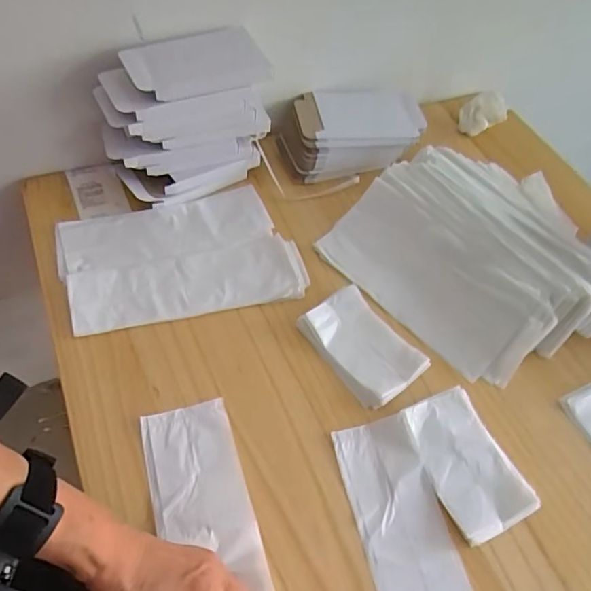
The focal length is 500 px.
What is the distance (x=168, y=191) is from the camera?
24.51 inches

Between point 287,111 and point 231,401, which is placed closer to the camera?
point 231,401

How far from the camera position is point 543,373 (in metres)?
0.547

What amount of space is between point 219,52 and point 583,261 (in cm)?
46.5

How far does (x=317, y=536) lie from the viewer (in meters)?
0.432

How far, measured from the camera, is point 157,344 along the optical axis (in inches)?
20.72

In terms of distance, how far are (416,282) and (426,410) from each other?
0.510ft

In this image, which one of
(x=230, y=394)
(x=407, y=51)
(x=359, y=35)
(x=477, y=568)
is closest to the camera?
(x=477, y=568)

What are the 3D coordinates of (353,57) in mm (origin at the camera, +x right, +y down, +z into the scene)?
(72, -296, 622)

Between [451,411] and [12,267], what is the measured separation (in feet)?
2.143

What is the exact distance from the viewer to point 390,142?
688 millimetres

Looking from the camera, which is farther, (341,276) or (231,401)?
(341,276)

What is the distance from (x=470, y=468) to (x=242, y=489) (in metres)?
0.214

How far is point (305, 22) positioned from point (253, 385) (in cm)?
39.0

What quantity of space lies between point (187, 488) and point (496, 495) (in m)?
0.279

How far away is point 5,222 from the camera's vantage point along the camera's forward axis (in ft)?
2.237

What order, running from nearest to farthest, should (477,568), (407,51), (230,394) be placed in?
(477,568)
(230,394)
(407,51)

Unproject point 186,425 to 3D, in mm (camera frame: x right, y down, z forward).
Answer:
(-105, 125, 480)

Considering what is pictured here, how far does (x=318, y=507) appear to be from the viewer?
0.447 meters

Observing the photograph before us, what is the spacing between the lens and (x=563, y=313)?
0.526 m

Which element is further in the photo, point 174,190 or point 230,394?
point 174,190

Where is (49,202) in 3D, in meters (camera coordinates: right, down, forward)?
(-0.303, -0.114, 0.616)

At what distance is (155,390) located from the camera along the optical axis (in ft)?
1.628
